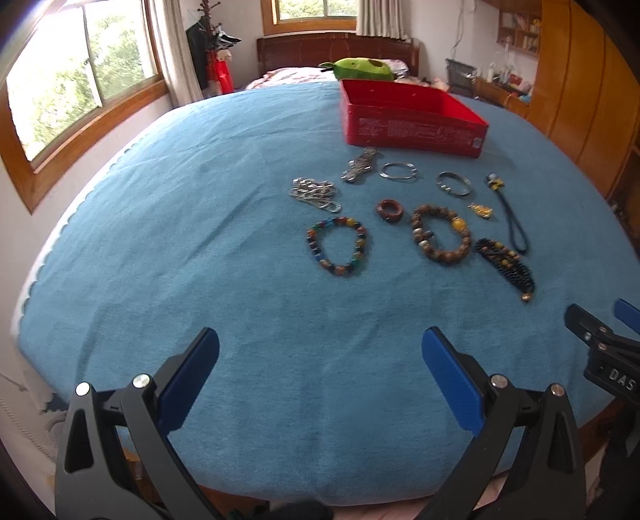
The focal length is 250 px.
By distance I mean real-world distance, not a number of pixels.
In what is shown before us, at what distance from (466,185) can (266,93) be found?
0.659 metres

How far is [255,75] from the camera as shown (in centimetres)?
213.7

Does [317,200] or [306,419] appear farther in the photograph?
[317,200]

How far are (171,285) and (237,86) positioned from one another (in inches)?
118.49

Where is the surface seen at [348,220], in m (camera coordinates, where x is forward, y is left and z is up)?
(0.246, -0.028, 0.044)

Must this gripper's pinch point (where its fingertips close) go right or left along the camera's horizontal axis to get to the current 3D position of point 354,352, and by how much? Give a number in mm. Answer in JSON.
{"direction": "right", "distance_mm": 25}

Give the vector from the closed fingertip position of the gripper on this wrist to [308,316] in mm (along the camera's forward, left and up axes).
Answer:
(59, 10, -7)

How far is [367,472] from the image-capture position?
0.383ft

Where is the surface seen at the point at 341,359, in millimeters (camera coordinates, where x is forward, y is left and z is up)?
(168, -15, -69)

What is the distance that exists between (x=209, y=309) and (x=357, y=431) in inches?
6.02

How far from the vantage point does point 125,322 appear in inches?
7.30

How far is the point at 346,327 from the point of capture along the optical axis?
0.183 metres

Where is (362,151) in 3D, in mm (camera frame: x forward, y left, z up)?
(342, -63, 171)

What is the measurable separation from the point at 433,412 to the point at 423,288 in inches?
4.12

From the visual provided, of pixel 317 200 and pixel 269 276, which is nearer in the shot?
pixel 269 276

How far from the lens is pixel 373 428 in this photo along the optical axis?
5.36 inches

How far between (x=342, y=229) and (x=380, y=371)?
14.1 centimetres

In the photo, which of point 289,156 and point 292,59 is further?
point 292,59

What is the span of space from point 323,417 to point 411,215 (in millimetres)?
214

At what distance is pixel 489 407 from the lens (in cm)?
5.5

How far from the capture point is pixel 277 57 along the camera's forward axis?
6.574 feet

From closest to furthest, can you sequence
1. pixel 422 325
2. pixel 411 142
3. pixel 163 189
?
pixel 422 325 < pixel 163 189 < pixel 411 142

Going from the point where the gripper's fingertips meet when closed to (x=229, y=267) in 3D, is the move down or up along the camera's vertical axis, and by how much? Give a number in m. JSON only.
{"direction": "up", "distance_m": 0.031}

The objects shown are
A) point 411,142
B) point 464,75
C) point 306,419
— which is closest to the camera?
point 306,419

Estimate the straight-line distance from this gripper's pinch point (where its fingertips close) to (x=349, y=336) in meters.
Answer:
0.057

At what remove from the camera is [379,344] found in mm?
174

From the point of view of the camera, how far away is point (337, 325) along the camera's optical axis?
18.5 cm
